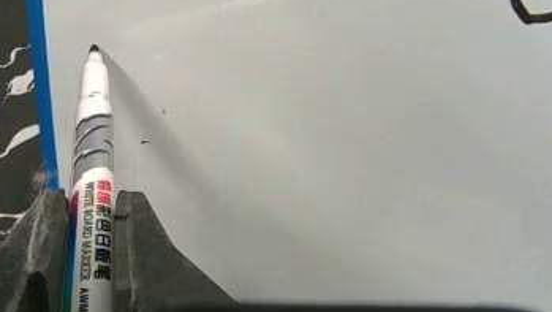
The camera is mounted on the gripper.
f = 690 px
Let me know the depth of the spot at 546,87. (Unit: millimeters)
Approximately 172 millimeters
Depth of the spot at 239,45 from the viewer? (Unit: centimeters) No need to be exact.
Approximately 19 centimeters
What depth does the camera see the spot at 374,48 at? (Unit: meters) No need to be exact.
Approximately 0.18 meters
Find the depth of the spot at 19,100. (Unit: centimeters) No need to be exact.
Approximately 31 centimeters
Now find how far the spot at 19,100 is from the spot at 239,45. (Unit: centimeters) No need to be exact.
Approximately 17 centimeters
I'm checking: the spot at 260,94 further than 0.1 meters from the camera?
Yep
